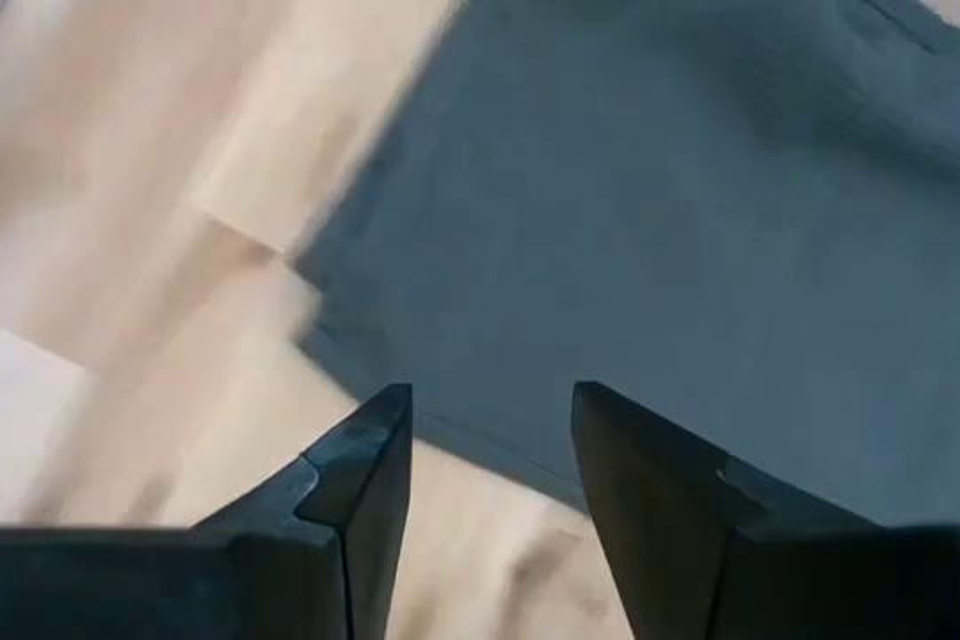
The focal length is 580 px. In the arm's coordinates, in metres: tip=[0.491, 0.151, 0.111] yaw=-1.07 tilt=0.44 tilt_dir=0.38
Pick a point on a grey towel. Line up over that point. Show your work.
Grey towel: at (672, 210)
Going straight down, the gripper lands at: (451, 388)
Gap right in the image ≈ 0.086 m
Gap up in the image ≈ 0.069 m
Image right, in the arm's axes = (cos(yaw), sin(yaw)) = (cos(-1.07), sin(-1.07)) = (0.480, -0.877)
Image up, in the arm's axes = (-sin(yaw), cos(yaw)) = (0.877, 0.480)
Move = gap right · image right + gap up · image up = 0.086 · (0.480, -0.877) + 0.069 · (0.877, 0.480) = (0.102, -0.042) m
New position = tip + move = (0.491, 0.151) + (0.102, -0.042) = (0.593, 0.109) m
Length of the move = √(0.102² + (-0.042)²) = 0.110 m
Lined up to begin with (within 0.02 m)? 0.110 ≥ 0.02, so no
